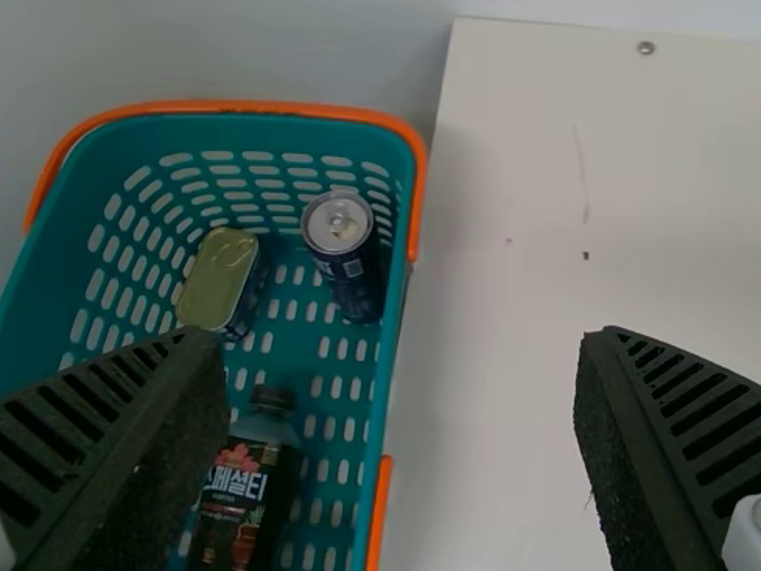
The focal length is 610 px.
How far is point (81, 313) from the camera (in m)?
0.448
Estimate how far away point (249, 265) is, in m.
0.562
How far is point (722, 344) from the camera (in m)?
0.422
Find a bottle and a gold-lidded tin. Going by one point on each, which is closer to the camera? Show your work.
Bottle: pixel (249, 489), depth ≈ 46.8 cm
Gold-lidded tin: pixel (221, 291), depth ≈ 55.4 cm
Compare the depths: 46.8 < 55.4
Closer: bottle
